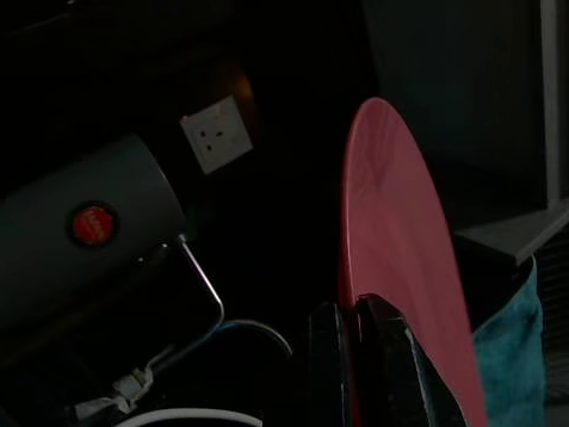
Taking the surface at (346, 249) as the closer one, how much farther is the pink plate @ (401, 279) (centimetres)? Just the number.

9.5

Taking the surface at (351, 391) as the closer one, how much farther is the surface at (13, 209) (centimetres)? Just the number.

38.1

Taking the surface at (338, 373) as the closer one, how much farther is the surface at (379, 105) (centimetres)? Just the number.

12.3

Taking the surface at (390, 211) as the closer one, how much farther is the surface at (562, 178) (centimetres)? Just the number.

30.5

